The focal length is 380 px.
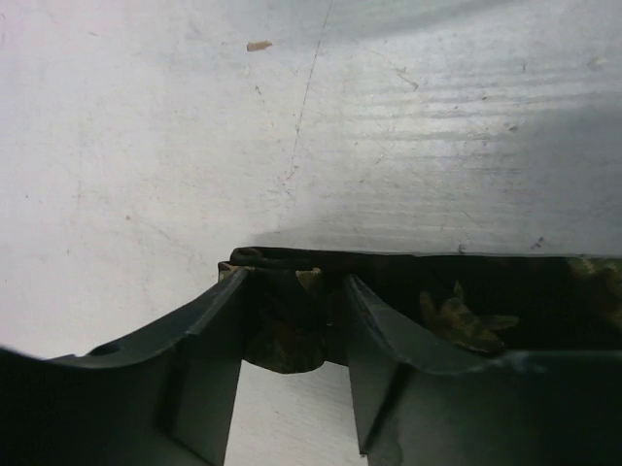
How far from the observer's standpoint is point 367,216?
0.478 ft

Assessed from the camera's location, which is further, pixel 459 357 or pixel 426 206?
pixel 426 206

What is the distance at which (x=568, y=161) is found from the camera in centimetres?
11.1

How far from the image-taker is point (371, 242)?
0.147 meters

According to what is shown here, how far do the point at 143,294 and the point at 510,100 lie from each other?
20.8 centimetres

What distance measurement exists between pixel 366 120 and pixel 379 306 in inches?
2.74

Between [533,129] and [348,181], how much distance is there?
6.3cm

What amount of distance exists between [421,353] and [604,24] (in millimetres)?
102

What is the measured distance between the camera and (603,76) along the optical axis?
0.103 m

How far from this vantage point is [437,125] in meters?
0.127

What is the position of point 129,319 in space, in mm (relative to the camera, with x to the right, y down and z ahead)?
(-112, 52, 237)

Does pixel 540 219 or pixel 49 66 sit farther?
pixel 49 66

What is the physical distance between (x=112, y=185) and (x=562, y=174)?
0.218 metres

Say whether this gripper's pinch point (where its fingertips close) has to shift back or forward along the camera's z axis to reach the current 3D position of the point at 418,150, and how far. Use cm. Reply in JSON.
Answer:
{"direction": "back", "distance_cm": 1.8}

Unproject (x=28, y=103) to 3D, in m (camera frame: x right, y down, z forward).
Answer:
(-0.183, -0.087, 0.246)

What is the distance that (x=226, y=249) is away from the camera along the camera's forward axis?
185 mm

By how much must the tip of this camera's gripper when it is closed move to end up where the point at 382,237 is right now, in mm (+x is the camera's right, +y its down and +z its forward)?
(33, -17, -5)

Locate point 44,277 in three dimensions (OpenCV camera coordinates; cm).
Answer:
(-19.7, 3.0, 28.1)

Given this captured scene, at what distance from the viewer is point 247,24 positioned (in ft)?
0.509

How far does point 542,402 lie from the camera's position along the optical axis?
31 millimetres

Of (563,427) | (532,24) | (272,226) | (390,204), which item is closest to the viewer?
(563,427)

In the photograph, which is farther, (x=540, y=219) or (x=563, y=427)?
(x=540, y=219)

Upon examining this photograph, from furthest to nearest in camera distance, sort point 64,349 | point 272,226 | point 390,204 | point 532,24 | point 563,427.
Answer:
point 64,349 → point 272,226 → point 390,204 → point 532,24 → point 563,427

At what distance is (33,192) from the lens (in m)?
0.265

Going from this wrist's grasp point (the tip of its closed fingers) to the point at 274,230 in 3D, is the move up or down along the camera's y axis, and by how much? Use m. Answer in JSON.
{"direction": "up", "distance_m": 0.020}

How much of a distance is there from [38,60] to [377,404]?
0.904ft

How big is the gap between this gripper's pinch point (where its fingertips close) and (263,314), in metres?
0.022
